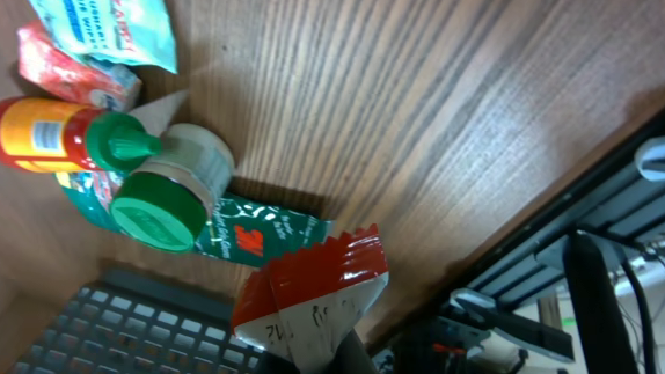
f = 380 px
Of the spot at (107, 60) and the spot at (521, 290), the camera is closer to the spot at (107, 60).
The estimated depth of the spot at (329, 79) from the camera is 9.5 in.
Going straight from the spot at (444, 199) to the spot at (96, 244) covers 19.1 in.
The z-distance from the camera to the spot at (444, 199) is 11.9 in.
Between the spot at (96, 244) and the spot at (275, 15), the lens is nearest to the spot at (275, 15).
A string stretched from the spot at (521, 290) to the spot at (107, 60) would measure 14.8 in.
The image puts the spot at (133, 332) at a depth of 19.5 in.
